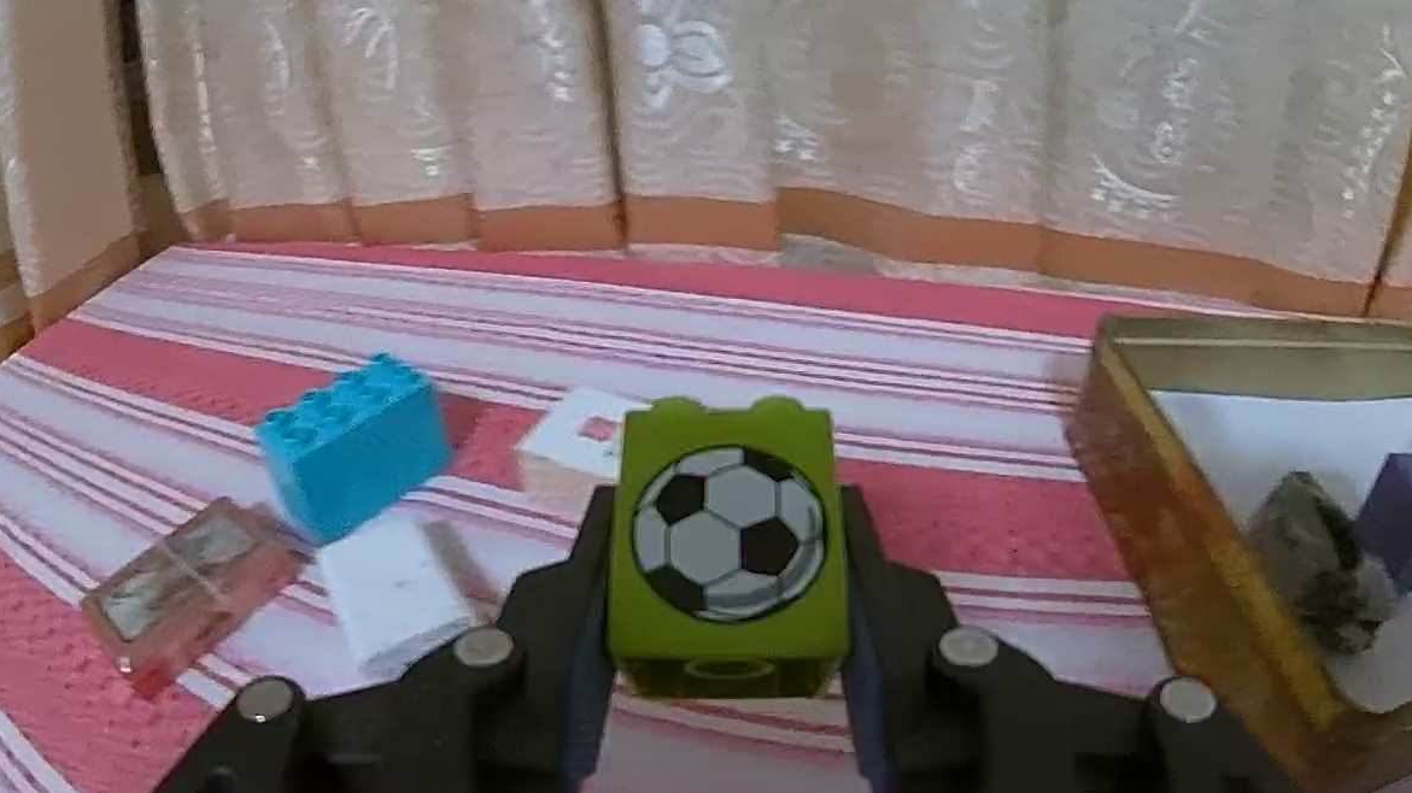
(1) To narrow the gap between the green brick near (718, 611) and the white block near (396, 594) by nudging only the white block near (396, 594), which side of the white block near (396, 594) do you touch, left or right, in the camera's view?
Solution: Left
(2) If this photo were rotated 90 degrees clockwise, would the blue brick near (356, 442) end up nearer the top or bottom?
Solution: Top
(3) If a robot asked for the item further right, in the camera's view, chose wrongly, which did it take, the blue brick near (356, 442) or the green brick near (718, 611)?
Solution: The blue brick
